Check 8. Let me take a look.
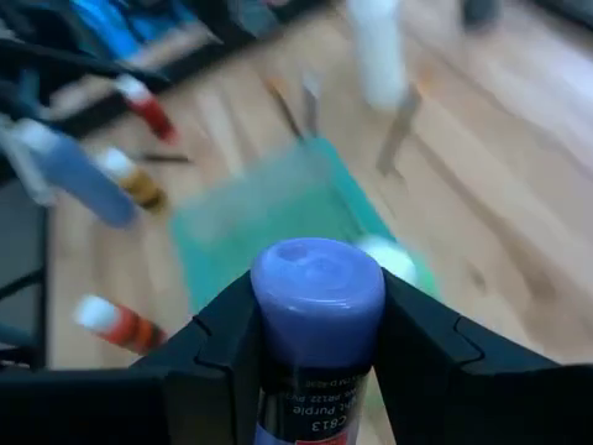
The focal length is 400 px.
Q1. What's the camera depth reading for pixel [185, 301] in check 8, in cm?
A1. 43.8

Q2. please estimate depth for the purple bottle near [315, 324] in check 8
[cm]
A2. 8.1

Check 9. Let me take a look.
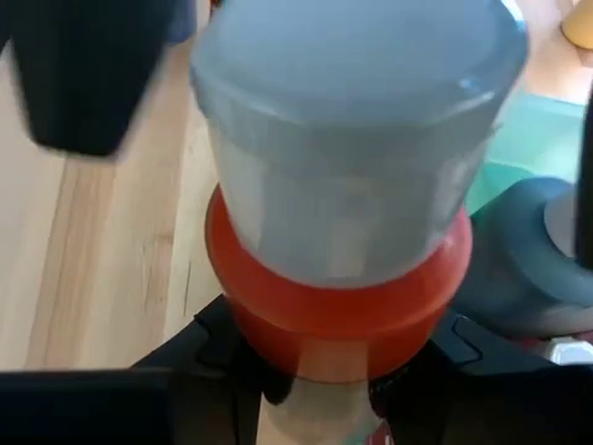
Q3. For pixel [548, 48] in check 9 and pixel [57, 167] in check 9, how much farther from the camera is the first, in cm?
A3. 14.5

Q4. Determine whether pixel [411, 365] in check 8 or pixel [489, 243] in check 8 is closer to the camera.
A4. pixel [411, 365] in check 8

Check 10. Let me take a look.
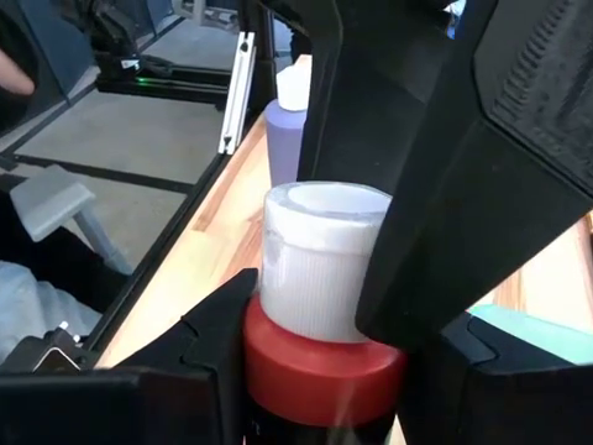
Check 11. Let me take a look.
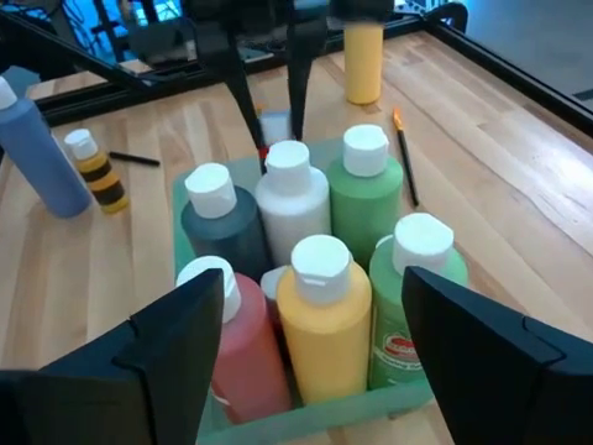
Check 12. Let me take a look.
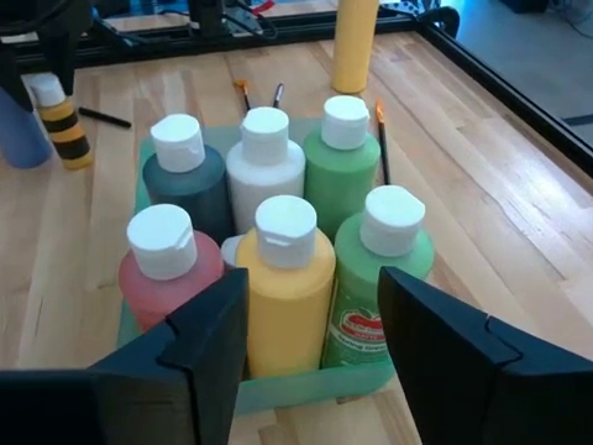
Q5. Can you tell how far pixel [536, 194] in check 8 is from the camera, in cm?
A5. 38.7

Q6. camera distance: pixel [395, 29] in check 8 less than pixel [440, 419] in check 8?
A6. Nope

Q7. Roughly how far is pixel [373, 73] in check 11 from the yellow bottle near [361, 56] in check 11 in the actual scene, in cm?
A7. 3.2

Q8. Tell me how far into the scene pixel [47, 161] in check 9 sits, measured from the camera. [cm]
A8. 26.4

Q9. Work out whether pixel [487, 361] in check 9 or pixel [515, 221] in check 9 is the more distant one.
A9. pixel [515, 221] in check 9

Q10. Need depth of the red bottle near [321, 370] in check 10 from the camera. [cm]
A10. 6.8

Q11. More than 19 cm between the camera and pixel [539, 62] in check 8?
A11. Yep

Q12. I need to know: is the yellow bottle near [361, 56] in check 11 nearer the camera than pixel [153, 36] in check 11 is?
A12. Nope

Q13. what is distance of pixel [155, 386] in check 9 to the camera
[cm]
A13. 3.4

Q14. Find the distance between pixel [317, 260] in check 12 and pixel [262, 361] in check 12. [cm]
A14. 8.3

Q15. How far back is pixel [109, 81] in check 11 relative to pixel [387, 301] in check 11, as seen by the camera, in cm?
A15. 41.5

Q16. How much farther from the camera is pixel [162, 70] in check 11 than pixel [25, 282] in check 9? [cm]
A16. 43.9

